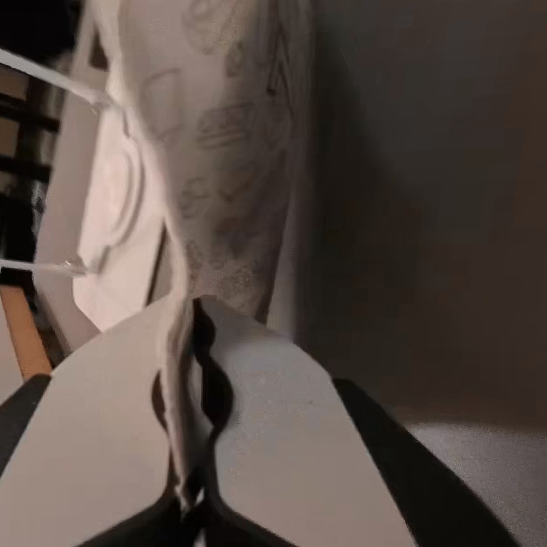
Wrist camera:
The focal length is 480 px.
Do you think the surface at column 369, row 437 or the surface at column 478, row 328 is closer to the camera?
The surface at column 369, row 437.

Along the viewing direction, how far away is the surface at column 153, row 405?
84 mm.

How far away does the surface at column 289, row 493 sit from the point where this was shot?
70 mm.

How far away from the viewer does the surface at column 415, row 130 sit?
190 mm.

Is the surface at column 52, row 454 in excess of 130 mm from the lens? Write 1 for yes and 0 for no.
0

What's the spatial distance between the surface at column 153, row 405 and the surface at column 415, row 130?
146 mm.

